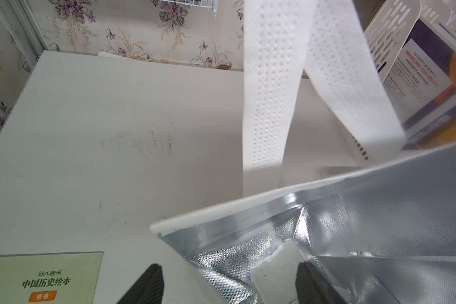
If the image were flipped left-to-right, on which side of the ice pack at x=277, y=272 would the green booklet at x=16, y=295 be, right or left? right
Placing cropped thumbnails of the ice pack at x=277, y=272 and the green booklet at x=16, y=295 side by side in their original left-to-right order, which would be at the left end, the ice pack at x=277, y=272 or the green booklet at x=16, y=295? the green booklet
